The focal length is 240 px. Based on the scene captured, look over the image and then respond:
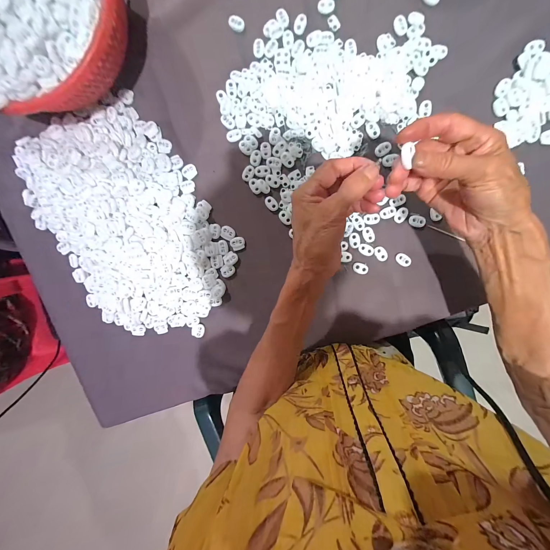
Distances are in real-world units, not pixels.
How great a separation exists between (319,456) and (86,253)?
1.322ft

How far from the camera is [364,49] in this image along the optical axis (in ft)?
1.049

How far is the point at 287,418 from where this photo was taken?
10.09 inches

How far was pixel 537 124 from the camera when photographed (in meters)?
0.309

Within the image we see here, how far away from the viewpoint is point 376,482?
18.6 centimetres

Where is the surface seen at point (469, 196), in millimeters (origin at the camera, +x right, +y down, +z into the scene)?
(164, -67, 203)

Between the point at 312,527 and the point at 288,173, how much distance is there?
14.24 inches

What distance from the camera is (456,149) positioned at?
0.695ft

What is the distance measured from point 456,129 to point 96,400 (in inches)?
23.57

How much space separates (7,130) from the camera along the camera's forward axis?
16.52 inches

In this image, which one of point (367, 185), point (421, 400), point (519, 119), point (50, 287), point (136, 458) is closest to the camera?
point (367, 185)

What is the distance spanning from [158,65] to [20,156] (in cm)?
24.0

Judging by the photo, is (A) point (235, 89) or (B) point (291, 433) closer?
(B) point (291, 433)

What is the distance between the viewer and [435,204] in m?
0.246

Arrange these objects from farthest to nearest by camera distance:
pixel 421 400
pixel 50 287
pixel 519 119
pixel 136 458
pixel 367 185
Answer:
1. pixel 136 458
2. pixel 50 287
3. pixel 519 119
4. pixel 421 400
5. pixel 367 185

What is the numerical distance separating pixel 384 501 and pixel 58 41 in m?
0.520

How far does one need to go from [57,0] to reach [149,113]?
12.0cm

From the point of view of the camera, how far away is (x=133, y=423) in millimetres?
1269

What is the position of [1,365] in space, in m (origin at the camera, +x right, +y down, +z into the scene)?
(-0.632, 0.209, 0.557)

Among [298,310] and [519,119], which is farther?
[519,119]

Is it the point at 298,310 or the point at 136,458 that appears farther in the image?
the point at 136,458

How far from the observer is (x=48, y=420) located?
0.900 m

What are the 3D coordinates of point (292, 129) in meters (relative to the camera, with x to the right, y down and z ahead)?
(0.024, -0.203, 0.336)
